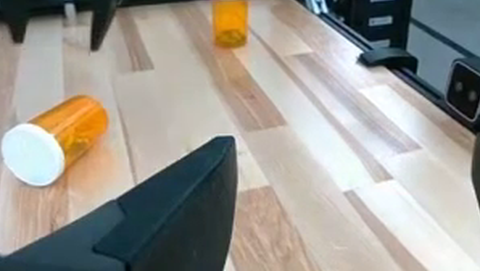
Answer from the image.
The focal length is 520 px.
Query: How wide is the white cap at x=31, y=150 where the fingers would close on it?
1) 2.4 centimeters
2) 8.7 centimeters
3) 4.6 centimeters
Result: 3) 4.6 centimeters
